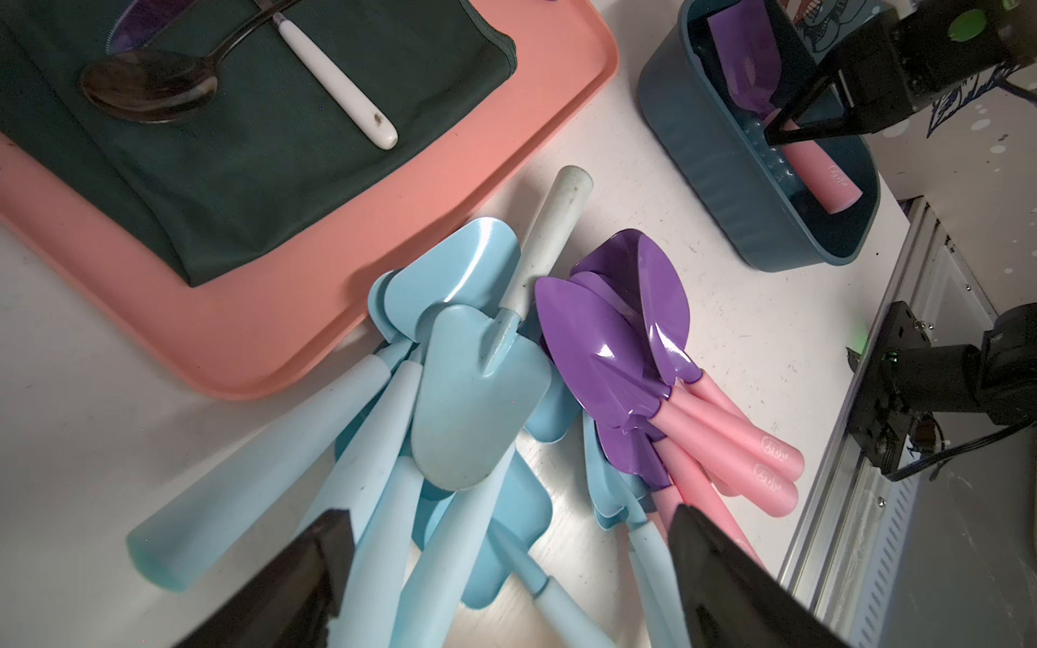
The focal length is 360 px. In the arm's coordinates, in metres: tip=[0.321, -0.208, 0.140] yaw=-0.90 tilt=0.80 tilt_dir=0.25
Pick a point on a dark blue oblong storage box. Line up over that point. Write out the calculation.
Dark blue oblong storage box: pixel (783, 235)
Going straight down, the gripper lands at: (445, 475)
Offset right in the image: about 0.268 m
Offset up in the image: about 0.154 m
Image right, in the arm's axes = (cos(yaw), sin(yaw)) = (cos(-0.90), sin(-0.90)) = (0.622, -0.783)
Image up, in the arm's axes = (-sin(yaw), cos(yaw)) = (0.783, 0.622)
Move = offset right * image right + offset up * image up = 0.268 * (0.622, -0.783) + 0.154 * (0.783, 0.622) = (0.287, -0.114) m
Goal = tip + move = (0.321, -0.208) + (0.287, -0.114) = (0.608, -0.322) m
Distance to move = sqrt(0.287^2 + (-0.114)^2) = 0.309 m
Lined up to begin with (within 0.02 m)? 0.309 >= 0.02, so no
